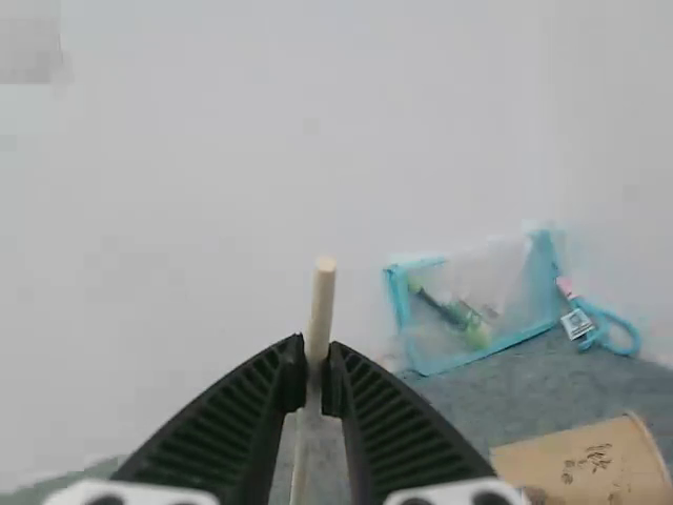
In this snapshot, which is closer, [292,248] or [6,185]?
[6,185]

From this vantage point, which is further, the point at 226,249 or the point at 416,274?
the point at 416,274

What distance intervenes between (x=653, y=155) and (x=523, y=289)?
210 mm

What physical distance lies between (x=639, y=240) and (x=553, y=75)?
0.226 meters

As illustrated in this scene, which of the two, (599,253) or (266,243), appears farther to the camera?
(599,253)

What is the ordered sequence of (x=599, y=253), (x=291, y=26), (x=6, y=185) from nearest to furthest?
(x=6, y=185), (x=291, y=26), (x=599, y=253)

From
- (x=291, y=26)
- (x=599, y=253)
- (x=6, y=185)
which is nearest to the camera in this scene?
(x=6, y=185)

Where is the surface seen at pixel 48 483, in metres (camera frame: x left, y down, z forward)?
(0.256, 0.198, 0.406)

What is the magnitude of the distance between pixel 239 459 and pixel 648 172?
22.00 inches

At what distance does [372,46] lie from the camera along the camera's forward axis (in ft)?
1.700

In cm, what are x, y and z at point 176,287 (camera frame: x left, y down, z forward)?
(16.7, 3.4, 46.2)

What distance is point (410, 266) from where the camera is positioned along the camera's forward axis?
1.767 ft

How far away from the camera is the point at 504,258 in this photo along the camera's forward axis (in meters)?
0.598

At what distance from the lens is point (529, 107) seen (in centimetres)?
60.9

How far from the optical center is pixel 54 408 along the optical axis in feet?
1.431

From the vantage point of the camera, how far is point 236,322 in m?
0.487

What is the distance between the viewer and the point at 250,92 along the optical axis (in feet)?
1.555

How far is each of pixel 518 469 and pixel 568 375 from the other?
24.2 centimetres

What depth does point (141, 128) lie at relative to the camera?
0.439 metres

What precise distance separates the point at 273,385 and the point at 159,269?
1.274 ft

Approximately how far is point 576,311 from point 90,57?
60.3 cm

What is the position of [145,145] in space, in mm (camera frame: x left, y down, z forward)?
(187, -100, 442)

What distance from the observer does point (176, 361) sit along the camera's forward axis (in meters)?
0.470
